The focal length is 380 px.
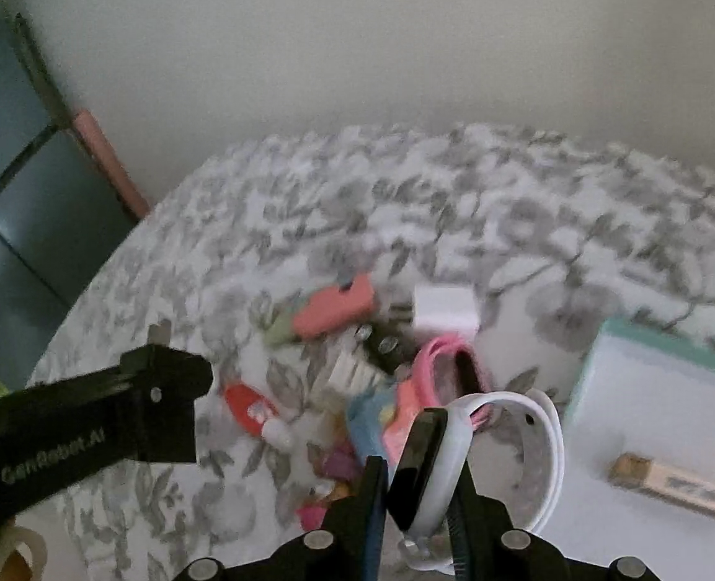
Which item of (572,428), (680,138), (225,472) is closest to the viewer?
(572,428)

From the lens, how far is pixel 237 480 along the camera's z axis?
0.243 m

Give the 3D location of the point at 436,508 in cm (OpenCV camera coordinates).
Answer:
(1.8, 5.2, 8.0)

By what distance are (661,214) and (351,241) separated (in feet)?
0.967

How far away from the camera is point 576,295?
238 millimetres

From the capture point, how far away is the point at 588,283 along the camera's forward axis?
0.236 m

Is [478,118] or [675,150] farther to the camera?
[478,118]

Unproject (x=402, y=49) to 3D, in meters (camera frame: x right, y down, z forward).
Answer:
(0.050, -0.363, 0.484)

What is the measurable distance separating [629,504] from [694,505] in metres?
0.040

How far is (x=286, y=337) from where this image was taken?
1.004 ft

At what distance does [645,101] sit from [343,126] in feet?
1.502

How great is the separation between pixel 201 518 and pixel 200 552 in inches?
1.03

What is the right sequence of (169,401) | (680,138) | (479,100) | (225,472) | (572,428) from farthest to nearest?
(479,100) > (680,138) > (225,472) > (572,428) > (169,401)

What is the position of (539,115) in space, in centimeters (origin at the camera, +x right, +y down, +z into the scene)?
(23.1, -25.1, 43.9)

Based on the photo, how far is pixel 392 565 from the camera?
0.562ft

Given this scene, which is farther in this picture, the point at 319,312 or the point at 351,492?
the point at 319,312

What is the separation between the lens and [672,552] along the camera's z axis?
112 millimetres

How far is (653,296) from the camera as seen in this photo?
0.212 m

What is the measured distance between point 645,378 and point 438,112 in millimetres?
477

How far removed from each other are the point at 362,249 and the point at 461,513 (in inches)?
11.20

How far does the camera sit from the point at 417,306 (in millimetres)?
244

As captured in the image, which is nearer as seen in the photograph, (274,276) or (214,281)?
(274,276)

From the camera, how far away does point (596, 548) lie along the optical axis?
0.135 m
